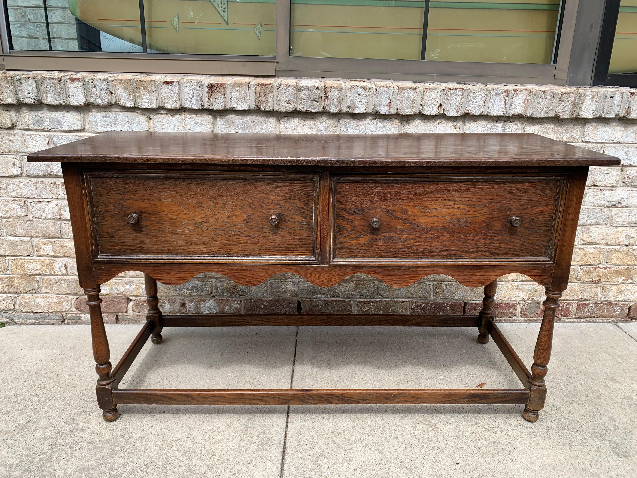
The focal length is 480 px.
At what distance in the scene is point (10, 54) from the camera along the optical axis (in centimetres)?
245

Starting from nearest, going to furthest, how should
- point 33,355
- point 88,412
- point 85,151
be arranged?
point 85,151 → point 88,412 → point 33,355

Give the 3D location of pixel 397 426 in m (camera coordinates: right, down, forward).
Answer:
(0.33, 0.77, 1.97)

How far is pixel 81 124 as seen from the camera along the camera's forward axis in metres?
2.42

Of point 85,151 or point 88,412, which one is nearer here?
point 85,151

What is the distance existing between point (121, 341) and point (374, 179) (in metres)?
1.72

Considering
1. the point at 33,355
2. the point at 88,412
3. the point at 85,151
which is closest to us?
the point at 85,151

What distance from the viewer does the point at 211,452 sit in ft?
5.97

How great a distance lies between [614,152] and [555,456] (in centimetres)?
161

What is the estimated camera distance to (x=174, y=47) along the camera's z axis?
2518 mm

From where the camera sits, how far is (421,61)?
99.9 inches

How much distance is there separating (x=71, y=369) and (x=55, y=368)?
80mm

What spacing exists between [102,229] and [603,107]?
2428 mm

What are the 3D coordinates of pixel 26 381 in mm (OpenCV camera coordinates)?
(-1357, 662, 2219)

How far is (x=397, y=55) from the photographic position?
257 cm

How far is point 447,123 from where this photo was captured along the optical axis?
2.48 metres

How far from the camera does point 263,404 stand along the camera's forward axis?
192 centimetres

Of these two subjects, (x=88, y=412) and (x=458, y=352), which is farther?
(x=458, y=352)

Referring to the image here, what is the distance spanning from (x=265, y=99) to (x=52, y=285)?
62.1 inches

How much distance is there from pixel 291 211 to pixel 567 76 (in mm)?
1833

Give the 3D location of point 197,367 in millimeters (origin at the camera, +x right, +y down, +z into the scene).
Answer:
(-592, 630, 2342)

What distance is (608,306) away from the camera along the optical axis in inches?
109

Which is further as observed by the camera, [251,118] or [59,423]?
[251,118]
